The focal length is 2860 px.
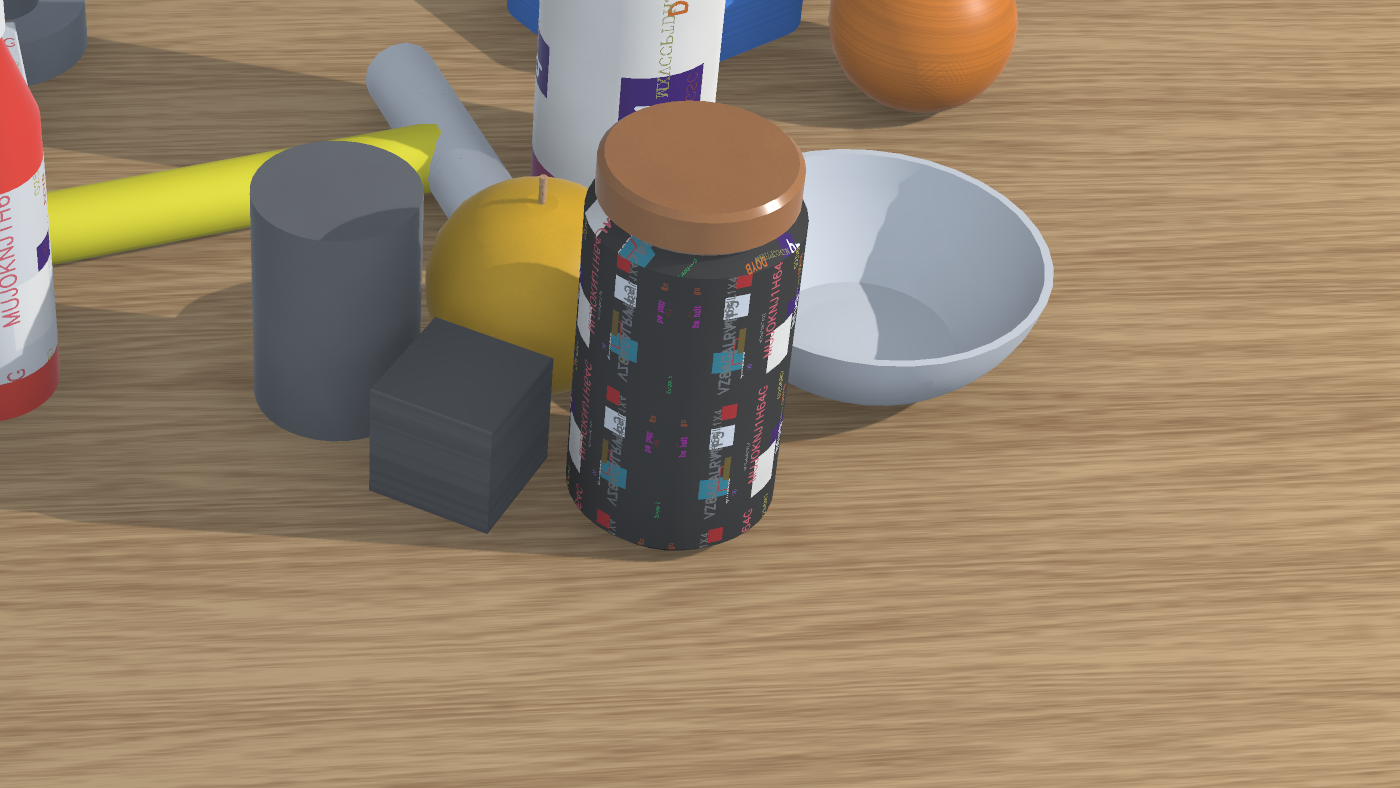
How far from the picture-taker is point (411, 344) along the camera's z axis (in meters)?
0.905

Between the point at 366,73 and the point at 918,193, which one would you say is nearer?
the point at 918,193

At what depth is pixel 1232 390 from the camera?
38.96 inches

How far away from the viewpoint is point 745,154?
0.843 meters

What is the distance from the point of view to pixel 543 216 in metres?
0.920

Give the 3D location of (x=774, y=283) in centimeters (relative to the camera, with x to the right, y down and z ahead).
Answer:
(2.2, -3.2, 84.0)

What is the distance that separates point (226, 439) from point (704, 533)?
161 millimetres

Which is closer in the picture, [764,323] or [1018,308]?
[764,323]

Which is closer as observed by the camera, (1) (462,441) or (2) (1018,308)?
(1) (462,441)

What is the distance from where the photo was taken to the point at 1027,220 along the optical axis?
98.5 centimetres

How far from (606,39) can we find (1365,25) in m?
0.371

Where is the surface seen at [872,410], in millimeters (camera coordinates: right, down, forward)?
(58, 6, 965)

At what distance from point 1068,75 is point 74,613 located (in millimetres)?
476

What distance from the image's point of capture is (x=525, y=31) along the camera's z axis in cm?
113.0

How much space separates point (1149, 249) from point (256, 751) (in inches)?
15.83

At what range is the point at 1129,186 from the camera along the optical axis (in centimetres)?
108.1

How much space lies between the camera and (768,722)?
0.849 m
